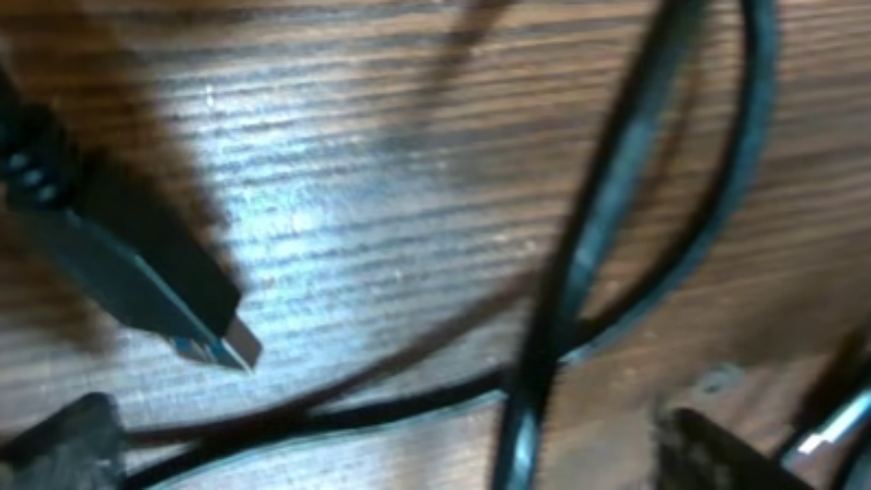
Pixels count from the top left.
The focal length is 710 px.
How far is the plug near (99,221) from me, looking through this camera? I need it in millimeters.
~78 millimeters.
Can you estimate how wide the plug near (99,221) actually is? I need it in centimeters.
~1.5 centimeters.
